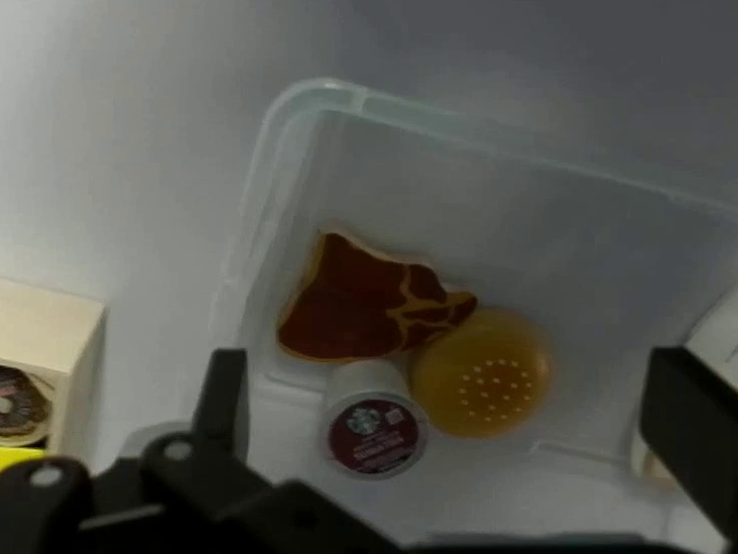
Input: What is the distance between the camera and the orange-yellow bun @ (480, 373)?
Output: Approximately 358 mm
Input: I'm wondering how far the orange-yellow bun @ (480, 373) is from the basket @ (455, 124).
Output: Approximately 118 mm
Input: Report the depth value at the basket @ (455, 124).
Output: Approximately 322 mm
Input: At what distance from the camera does the coffee pod cup @ (374, 424) appear?
Output: Approximately 327 mm
